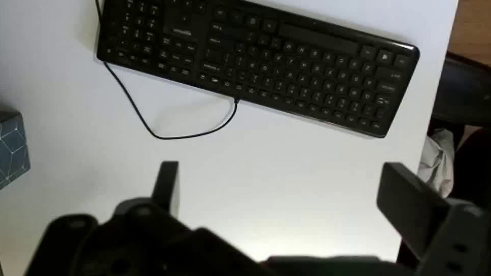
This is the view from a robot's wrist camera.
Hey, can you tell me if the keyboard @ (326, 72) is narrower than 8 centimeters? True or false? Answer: false
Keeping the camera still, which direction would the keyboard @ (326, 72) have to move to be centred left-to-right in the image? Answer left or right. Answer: left
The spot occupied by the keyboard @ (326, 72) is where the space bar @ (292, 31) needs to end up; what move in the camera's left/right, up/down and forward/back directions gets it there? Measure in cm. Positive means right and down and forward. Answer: (5.1, 5.5, 1.1)
